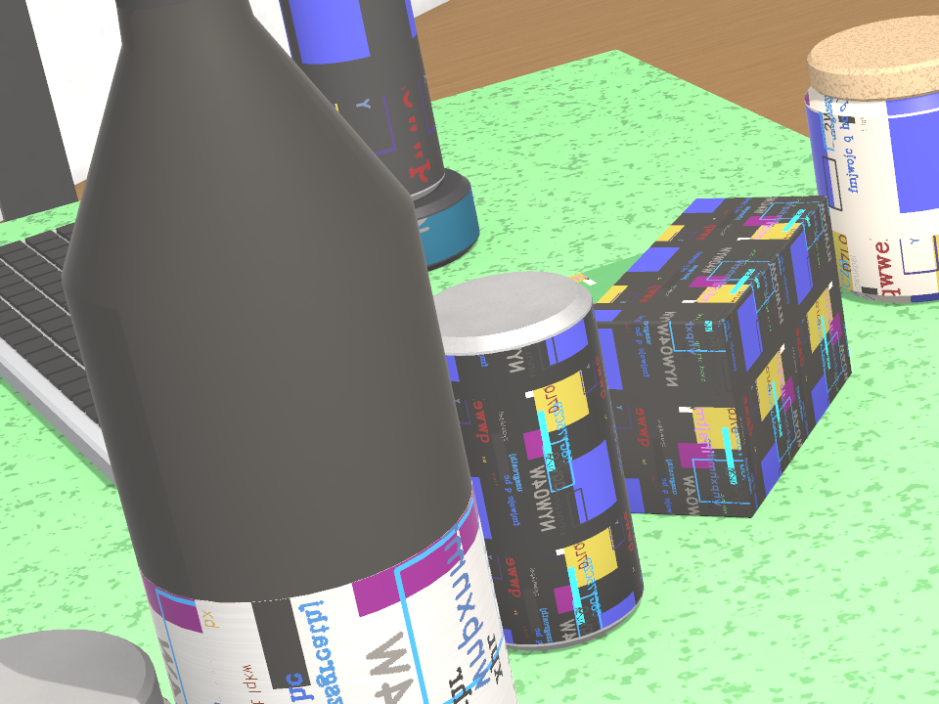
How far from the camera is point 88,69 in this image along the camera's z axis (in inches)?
175.29

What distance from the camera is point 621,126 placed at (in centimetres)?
139.4

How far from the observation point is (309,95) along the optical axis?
1.831 feet

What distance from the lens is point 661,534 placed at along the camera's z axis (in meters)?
0.901

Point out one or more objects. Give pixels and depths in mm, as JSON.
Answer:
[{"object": "box", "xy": [724, 352], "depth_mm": 872}]

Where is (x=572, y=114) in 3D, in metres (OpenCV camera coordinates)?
(0.063, -0.144, 1.435)

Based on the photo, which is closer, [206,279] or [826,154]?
[206,279]

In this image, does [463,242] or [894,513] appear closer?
[894,513]

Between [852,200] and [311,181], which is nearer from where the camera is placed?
[311,181]

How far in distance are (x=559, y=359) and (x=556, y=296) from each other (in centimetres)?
2.7

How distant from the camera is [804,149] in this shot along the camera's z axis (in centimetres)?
129.2

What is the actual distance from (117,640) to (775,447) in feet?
1.176

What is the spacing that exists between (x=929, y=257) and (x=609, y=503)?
0.948ft

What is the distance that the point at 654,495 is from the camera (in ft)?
2.994

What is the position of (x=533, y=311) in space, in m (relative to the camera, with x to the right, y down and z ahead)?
(0.022, -0.014, 0.802)

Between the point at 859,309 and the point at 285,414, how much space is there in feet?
1.856

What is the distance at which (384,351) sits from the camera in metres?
0.557

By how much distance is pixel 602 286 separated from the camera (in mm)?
1070
